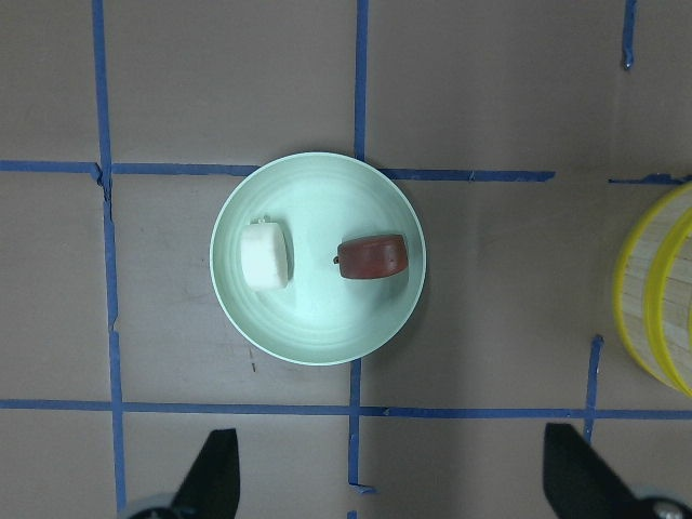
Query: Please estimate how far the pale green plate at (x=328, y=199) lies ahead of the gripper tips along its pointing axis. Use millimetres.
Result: 324
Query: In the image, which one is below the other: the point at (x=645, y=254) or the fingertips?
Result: the fingertips
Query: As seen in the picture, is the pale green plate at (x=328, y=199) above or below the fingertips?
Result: above
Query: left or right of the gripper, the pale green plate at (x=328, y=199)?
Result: left
